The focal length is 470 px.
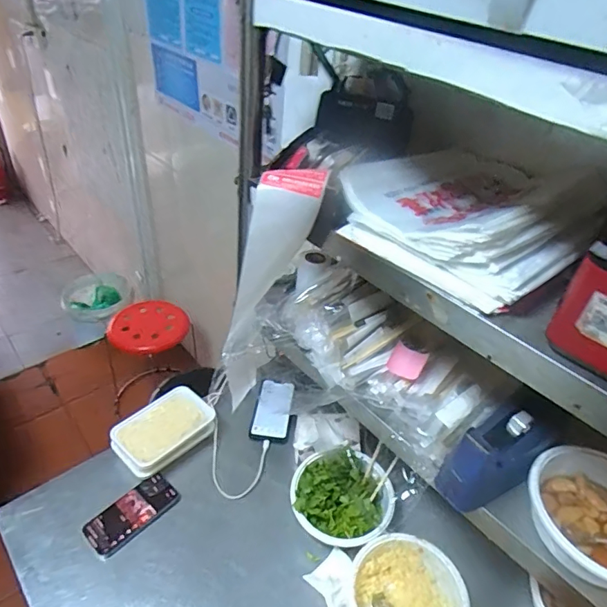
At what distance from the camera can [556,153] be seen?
29.46 inches

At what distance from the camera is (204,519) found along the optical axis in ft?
2.704

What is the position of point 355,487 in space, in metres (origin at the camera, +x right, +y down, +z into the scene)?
(0.090, 0.318, 0.818)

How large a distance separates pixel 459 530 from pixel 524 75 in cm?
76.3

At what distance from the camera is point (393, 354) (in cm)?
76.1

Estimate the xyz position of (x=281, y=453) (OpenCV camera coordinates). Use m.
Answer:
(-0.042, 0.292, 0.928)

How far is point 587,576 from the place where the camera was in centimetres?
54.4

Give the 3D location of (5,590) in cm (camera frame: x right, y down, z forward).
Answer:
(-90.9, 87.6, 147.0)

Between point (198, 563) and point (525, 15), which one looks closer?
point (525, 15)

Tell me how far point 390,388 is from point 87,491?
57.3 cm

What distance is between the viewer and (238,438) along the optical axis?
960 millimetres

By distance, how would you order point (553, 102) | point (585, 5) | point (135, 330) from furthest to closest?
point (135, 330) → point (553, 102) → point (585, 5)

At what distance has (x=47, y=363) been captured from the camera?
7.518 feet

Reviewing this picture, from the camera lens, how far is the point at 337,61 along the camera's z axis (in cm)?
86.7

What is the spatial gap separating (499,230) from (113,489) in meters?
0.781

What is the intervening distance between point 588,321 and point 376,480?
1.697 feet

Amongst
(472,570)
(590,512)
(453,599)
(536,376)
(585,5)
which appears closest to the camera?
(585,5)

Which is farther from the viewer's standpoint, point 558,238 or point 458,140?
point 458,140

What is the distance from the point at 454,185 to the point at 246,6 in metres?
0.368

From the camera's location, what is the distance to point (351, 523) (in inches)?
30.98

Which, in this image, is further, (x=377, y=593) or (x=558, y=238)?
(x=377, y=593)

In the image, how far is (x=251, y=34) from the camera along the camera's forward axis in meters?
0.638

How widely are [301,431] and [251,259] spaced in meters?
0.384
